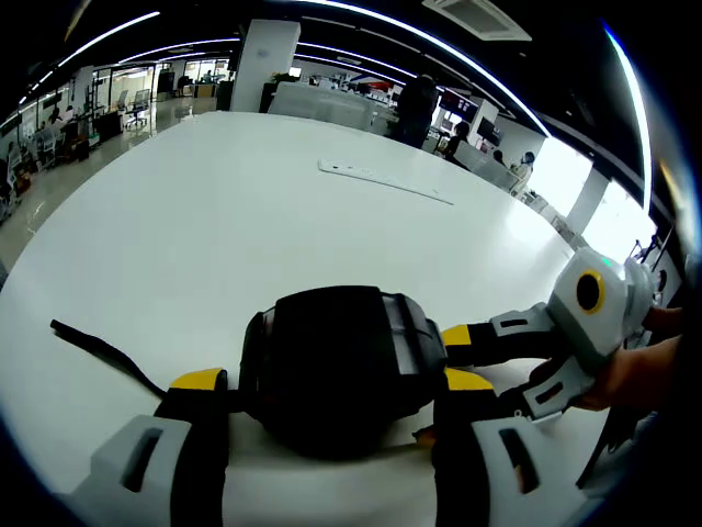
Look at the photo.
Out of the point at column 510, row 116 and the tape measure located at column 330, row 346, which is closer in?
In the comparison between the point at column 510, row 116 and the tape measure located at column 330, row 346, the closer to the camera is the tape measure located at column 330, row 346.

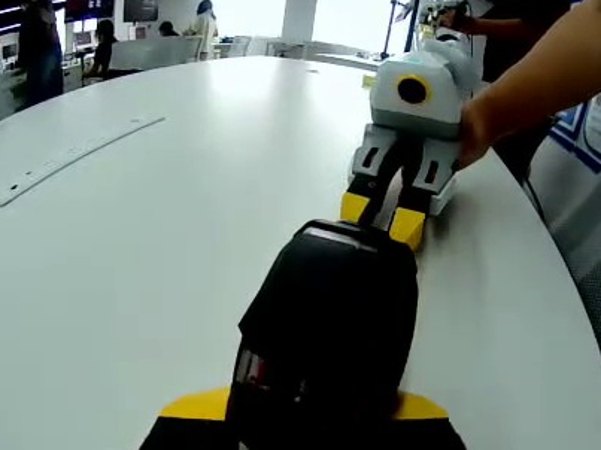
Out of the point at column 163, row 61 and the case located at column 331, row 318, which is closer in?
In the comparison between the point at column 163, row 61 and the case located at column 331, row 318, the closer to the camera is the case located at column 331, row 318.

